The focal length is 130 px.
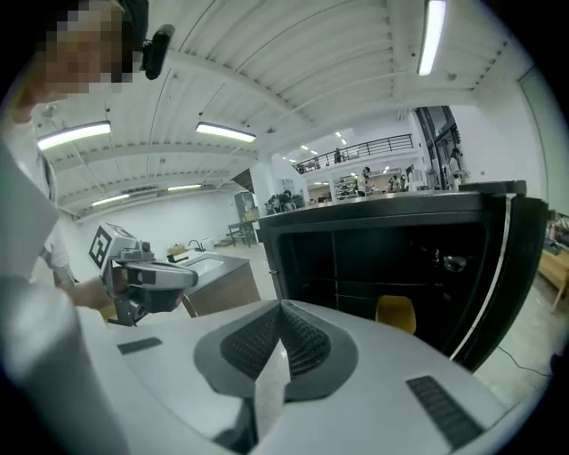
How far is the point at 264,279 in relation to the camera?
7.313 feet

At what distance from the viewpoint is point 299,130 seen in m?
2.85

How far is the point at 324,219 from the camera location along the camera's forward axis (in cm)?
17.3

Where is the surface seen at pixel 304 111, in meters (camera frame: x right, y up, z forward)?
(0.448, 2.443, 2.162)

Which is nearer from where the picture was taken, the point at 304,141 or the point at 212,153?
the point at 212,153

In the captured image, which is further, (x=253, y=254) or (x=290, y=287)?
(x=253, y=254)

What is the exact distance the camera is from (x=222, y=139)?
2.57m

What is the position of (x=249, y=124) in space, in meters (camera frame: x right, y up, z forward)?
(-0.682, 2.226, 2.310)

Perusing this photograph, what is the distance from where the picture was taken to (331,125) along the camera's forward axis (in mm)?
2569

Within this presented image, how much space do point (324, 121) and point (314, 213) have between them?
11.872 feet

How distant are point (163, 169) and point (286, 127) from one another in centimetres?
349.2

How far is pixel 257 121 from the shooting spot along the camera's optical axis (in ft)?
7.37

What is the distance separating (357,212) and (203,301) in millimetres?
852

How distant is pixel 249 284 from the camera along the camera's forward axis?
3.132ft

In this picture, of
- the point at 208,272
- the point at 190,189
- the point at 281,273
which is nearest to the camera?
the point at 281,273

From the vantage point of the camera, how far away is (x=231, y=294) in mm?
820

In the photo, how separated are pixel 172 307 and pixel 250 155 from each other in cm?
424.2
